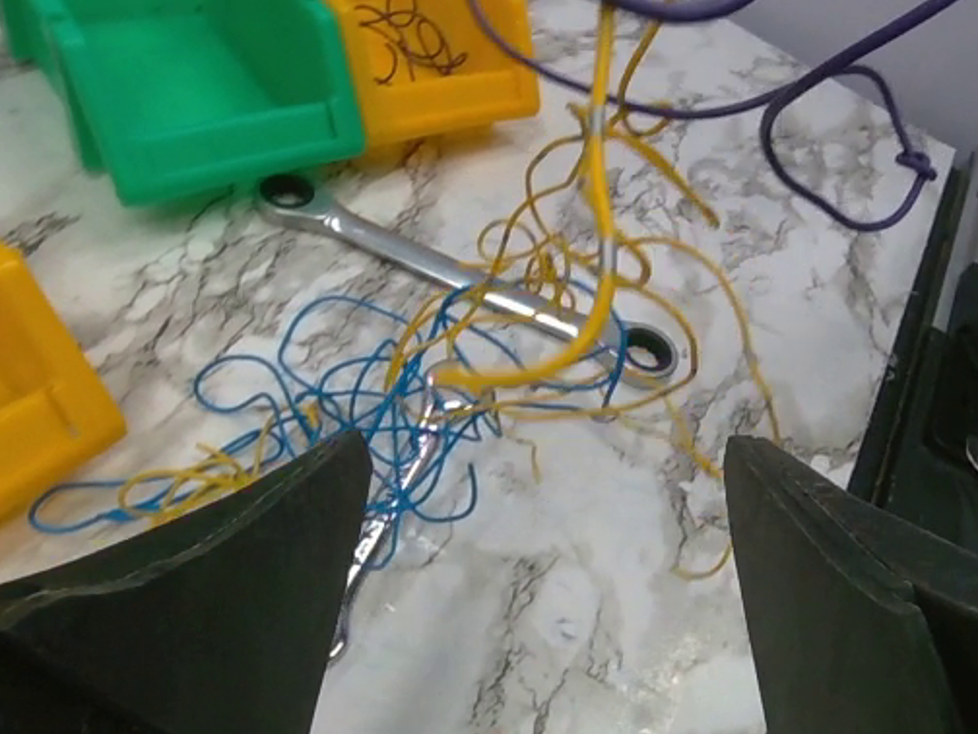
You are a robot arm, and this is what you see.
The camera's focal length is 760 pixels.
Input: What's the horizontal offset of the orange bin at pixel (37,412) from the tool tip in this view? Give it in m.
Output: left 0.171
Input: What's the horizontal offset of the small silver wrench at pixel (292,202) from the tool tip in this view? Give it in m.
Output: left 0.140
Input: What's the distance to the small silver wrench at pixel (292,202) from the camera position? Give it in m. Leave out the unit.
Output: 0.380
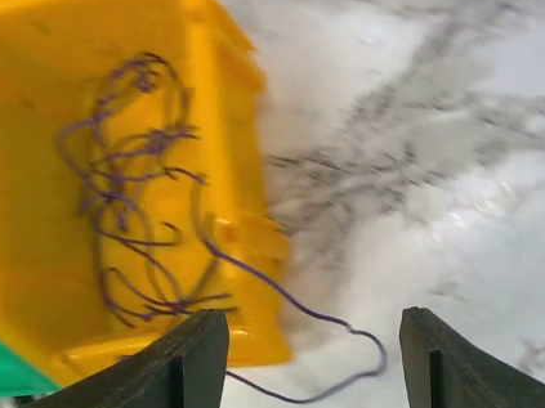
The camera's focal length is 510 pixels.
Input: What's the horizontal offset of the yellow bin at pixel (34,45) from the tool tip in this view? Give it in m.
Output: left 0.136
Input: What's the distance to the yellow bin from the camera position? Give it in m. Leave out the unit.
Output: 0.239
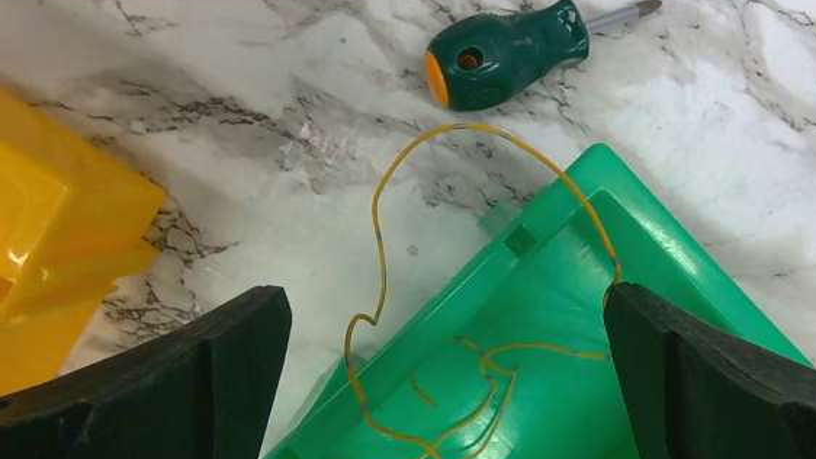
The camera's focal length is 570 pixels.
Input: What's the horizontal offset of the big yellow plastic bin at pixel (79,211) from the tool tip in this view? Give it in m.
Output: left 0.108
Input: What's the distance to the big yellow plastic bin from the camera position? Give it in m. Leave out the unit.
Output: 0.166
